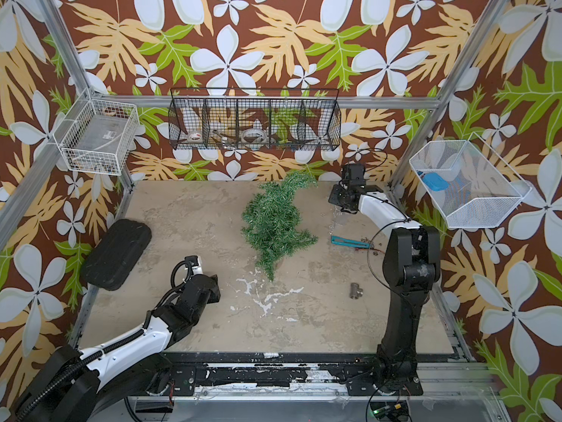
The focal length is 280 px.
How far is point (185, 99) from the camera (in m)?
0.93
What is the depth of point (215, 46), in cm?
83.0
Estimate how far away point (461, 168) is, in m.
0.88
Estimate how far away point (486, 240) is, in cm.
77.9
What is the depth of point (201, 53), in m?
0.85
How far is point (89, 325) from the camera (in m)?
0.87
